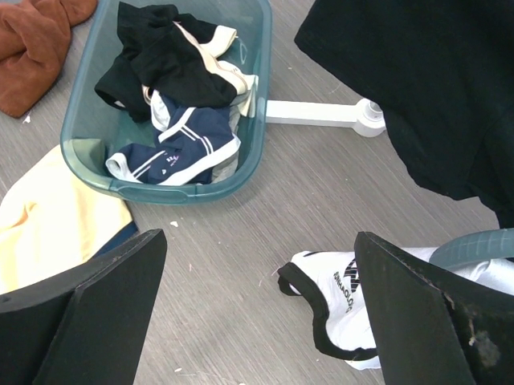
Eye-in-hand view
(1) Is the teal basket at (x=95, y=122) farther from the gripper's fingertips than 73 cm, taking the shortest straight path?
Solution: no
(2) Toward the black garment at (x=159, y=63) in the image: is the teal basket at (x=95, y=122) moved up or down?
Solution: up
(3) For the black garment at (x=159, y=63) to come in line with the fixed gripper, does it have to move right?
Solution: yes
